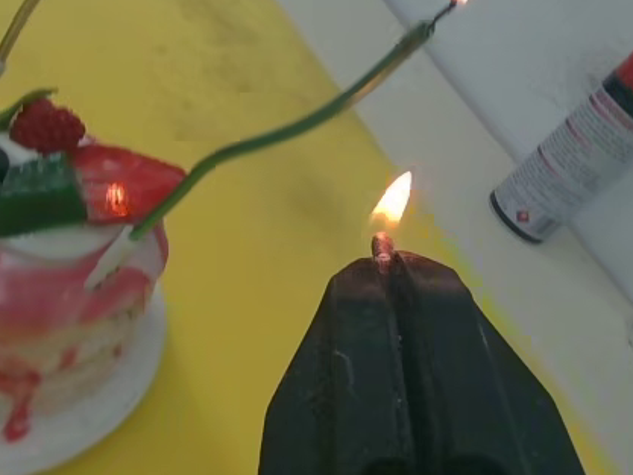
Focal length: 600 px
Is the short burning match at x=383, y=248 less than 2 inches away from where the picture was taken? No.
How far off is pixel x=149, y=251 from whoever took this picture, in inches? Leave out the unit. 7.0
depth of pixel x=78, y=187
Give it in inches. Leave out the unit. 6.3
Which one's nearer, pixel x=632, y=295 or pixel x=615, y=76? pixel x=615, y=76
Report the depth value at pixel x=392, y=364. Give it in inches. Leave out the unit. 2.7
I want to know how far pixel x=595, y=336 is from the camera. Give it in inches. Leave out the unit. 17.7
